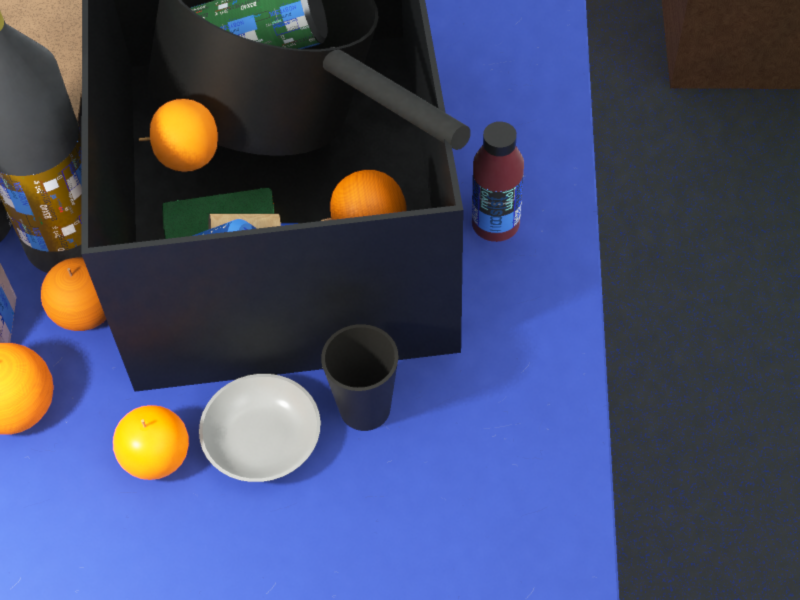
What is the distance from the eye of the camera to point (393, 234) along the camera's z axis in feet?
3.669

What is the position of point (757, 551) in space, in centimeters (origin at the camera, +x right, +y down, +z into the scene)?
(53.9, 37.9, 211.3)

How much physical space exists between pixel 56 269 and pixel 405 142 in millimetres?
373

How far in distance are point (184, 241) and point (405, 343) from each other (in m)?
0.256

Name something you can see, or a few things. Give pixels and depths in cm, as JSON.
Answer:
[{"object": "cup", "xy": [361, 367], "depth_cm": 124.3}, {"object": "bottle", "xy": [497, 184], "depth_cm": 127.7}]

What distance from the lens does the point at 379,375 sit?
4.081 ft

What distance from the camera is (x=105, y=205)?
3.944 feet

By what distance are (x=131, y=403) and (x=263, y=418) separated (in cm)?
12.3

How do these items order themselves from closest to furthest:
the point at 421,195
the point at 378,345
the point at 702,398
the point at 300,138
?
1. the point at 378,345
2. the point at 300,138
3. the point at 421,195
4. the point at 702,398

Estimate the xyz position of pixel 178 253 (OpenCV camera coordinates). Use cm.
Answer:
(-17.5, -3.7, 110.5)

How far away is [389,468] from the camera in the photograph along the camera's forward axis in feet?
4.020

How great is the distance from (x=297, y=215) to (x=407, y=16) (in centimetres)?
22.8

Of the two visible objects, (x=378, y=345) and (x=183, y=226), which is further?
(x=183, y=226)

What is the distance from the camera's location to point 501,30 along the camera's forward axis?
1.503m

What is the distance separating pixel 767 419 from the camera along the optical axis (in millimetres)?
2233

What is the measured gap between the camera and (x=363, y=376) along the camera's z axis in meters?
1.253

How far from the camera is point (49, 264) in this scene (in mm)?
1333

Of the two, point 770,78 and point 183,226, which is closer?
point 183,226
